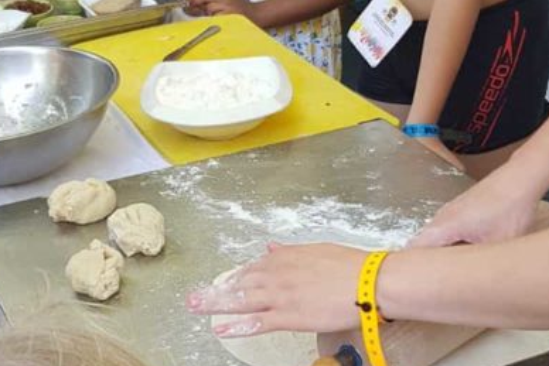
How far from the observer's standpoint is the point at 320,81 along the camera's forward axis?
1.63 meters

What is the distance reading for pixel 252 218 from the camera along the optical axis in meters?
1.22

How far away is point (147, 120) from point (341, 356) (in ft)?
2.28

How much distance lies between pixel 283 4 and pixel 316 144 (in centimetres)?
79

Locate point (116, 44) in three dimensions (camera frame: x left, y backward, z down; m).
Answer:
(0.31, -1.78, -0.27)

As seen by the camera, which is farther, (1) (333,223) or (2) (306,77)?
(2) (306,77)

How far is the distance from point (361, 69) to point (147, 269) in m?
0.98

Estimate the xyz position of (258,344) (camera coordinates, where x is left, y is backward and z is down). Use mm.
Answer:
(18, -1008, 178)

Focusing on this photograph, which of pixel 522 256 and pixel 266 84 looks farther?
pixel 266 84

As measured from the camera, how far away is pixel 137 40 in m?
1.80

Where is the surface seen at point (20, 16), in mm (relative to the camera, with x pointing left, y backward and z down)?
(513, -1856, -337)

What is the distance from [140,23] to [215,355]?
41.1 inches

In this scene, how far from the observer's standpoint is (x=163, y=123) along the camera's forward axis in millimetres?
1453

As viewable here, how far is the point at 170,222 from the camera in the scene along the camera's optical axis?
121cm

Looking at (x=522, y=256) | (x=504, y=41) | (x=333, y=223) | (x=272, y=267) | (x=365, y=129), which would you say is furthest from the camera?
(x=504, y=41)

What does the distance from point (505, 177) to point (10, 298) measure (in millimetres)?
600

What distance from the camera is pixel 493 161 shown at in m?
1.84

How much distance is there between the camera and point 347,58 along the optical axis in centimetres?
341

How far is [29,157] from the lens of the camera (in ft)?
4.15

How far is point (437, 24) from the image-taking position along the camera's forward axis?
1584 mm

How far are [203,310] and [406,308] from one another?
0.74ft

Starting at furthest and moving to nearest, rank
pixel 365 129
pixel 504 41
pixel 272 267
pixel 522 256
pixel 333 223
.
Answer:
pixel 504 41, pixel 365 129, pixel 333 223, pixel 272 267, pixel 522 256
